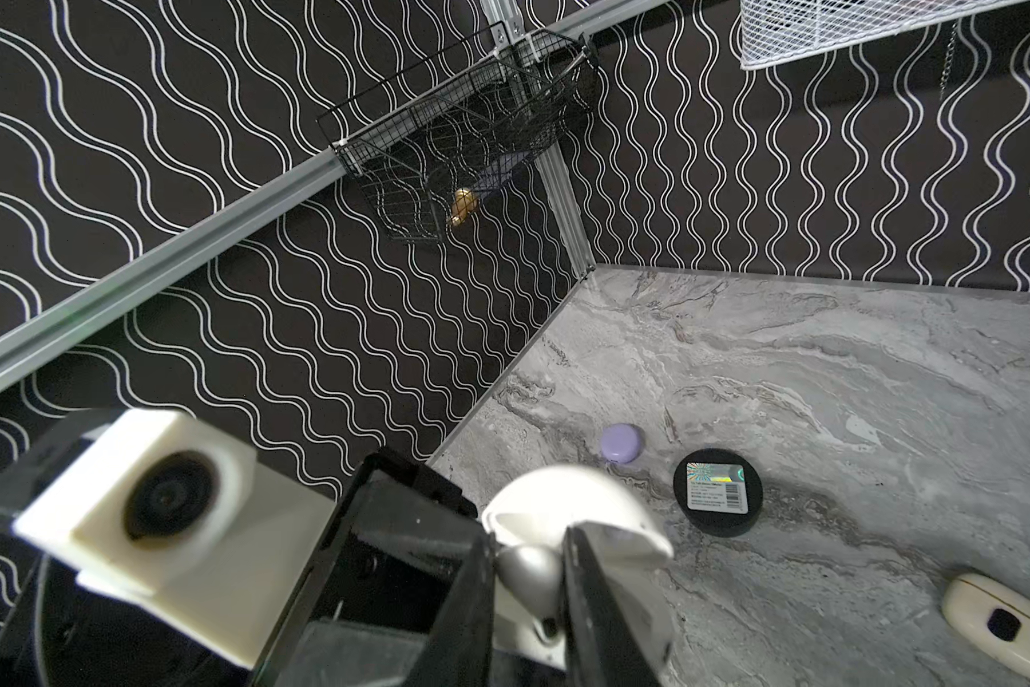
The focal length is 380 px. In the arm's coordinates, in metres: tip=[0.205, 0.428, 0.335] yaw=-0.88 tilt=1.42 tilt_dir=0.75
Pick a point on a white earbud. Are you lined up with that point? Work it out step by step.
White earbud: pixel (529, 575)
Going straight down, the gripper lands: below the image
Error right in the image ~ 0.000 m
Error up in the image ~ -0.006 m, ignoring height (the point only appears above the landing spot because of the viewpoint)
Image right, in the arm's axes = (cos(yaw), sin(yaw)) = (cos(-0.88), sin(-0.88)) = (0.637, -0.771)
Image up, in the arm's axes = (-sin(yaw), cos(yaw)) = (0.771, 0.637)
Move = error right * image right + error up * image up = 0.000 * (0.637, -0.771) + (-0.006) * (0.771, 0.637) = (-0.005, -0.004) m
Target = tip + move = (0.205, 0.428) + (-0.005, -0.004) = (0.200, 0.424) m
Length of the move = sqrt((-0.005)**2 + (-0.004)**2) = 0.006 m
Lined up (within 0.02 m)? 0.006 < 0.02, so yes
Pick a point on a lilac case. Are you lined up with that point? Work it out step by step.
Lilac case: pixel (622, 443)
Going straight down, the gripper lands: below the image
Error right in the image ~ -0.003 m
Error up in the image ~ 0.267 m
Image right, in the arm's axes = (cos(yaw), sin(yaw)) = (cos(-0.88), sin(-0.88)) = (0.637, -0.771)
Image up, in the arm's axes = (-sin(yaw), cos(yaw)) = (0.771, 0.637)
Move = error right * image right + error up * image up = -0.003 * (0.637, -0.771) + 0.267 * (0.771, 0.637) = (0.204, 0.172) m
Target = tip + move = (0.205, 0.428) + (0.204, 0.172) = (0.409, 0.600) m
Length of the move = sqrt(0.204**2 + 0.172**2) = 0.267 m
Lined up (within 0.02 m)? 0.267 >= 0.02, so no
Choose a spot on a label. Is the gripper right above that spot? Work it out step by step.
Label: pixel (718, 500)
Going straight down, the gripper lands: below the image
Error right in the image ~ 0.078 m
Error up in the image ~ 0.174 m
Image right, in the arm's axes = (cos(yaw), sin(yaw)) = (cos(-0.88), sin(-0.88)) = (0.637, -0.771)
Image up, in the arm's axes = (-sin(yaw), cos(yaw)) = (0.771, 0.637)
Move = error right * image right + error up * image up = 0.078 * (0.637, -0.771) + 0.174 * (0.771, 0.637) = (0.184, 0.051) m
Target = tip + move = (0.205, 0.428) + (0.184, 0.051) = (0.389, 0.479) m
Length of the move = sqrt(0.184**2 + 0.051**2) = 0.191 m
Lined up (within 0.02 m)? 0.191 >= 0.02, so no
